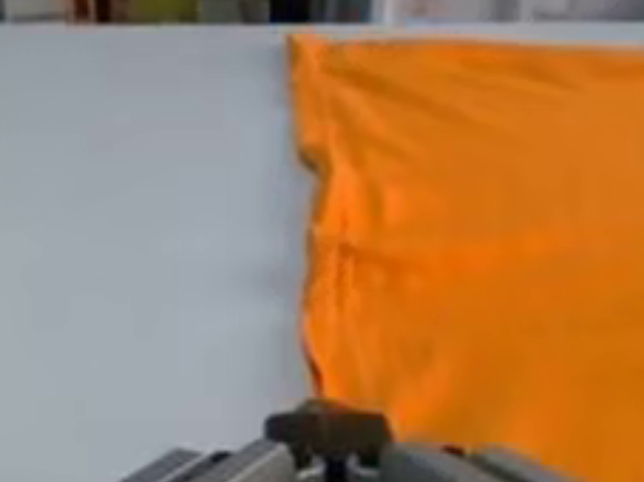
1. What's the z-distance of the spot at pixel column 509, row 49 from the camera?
Approx. 60.5 cm
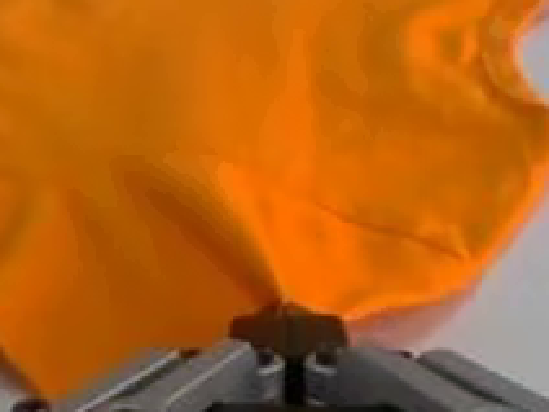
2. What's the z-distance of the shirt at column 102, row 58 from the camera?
Approx. 40.7 cm
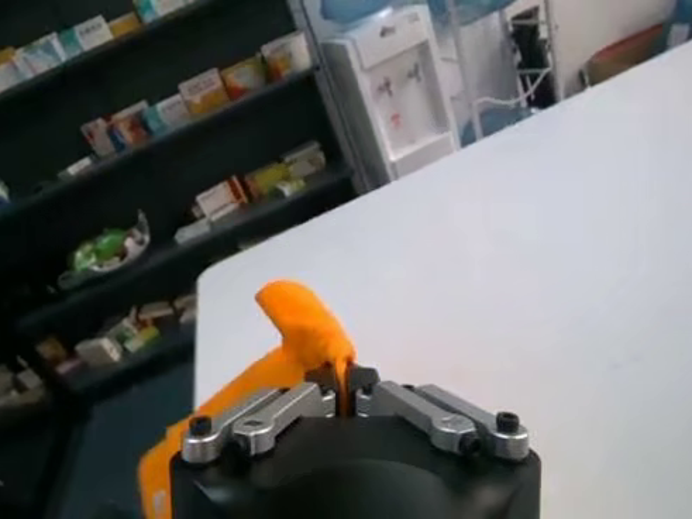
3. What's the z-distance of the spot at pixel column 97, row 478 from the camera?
Approx. 152.5 cm
